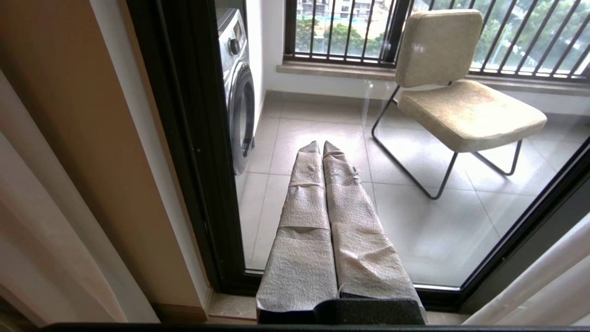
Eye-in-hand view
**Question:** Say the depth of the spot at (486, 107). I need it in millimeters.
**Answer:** Approximately 1583mm.

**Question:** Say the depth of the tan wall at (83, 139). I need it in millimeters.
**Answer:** Approximately 551mm.

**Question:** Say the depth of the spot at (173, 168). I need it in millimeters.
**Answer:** Approximately 705mm.

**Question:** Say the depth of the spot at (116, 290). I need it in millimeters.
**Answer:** Approximately 768mm.

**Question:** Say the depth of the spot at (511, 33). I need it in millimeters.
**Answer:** Approximately 1950mm.

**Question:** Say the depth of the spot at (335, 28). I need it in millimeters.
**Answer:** Approximately 2004mm.

